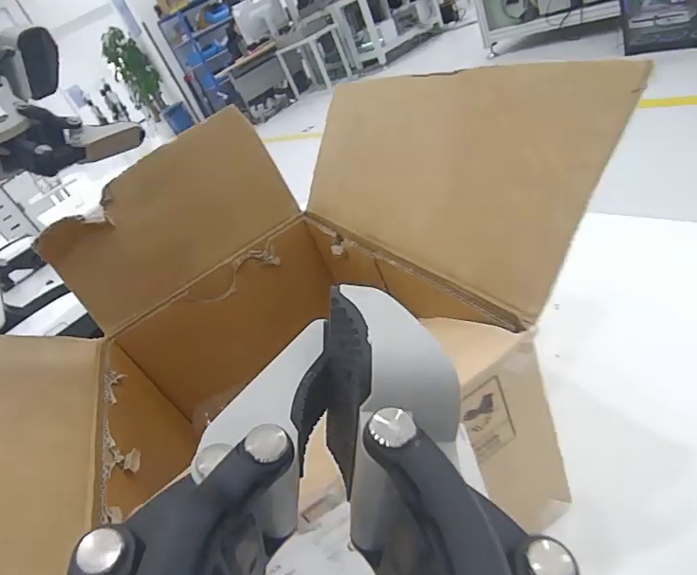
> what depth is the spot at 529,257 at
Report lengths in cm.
Approx. 23.4 centimeters.
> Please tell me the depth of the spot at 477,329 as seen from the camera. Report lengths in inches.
Approx. 9.4 inches.
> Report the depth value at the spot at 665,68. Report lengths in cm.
Approx. 224.4 centimeters.
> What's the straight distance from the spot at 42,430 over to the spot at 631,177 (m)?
Approx. 1.884 meters.
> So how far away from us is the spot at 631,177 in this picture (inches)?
Approx. 65.0 inches.
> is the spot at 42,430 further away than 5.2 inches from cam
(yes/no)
Yes.
